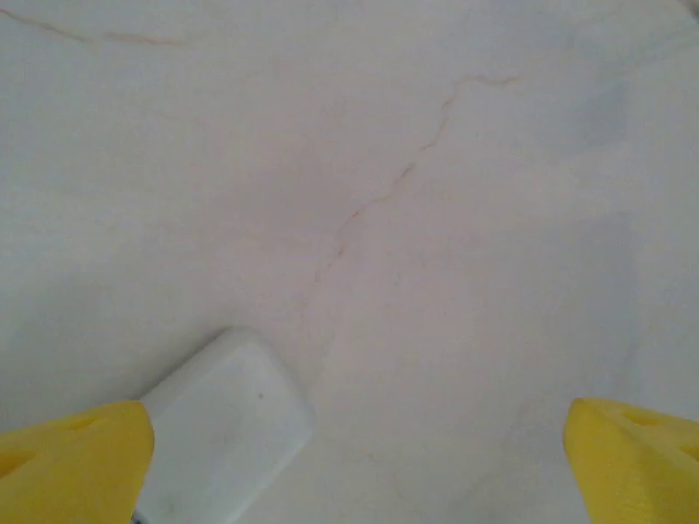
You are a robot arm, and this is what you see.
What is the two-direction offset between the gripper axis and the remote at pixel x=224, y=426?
left by 4.7 centimeters; down by 4.8 centimeters

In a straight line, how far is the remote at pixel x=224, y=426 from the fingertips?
about 8.1 centimeters

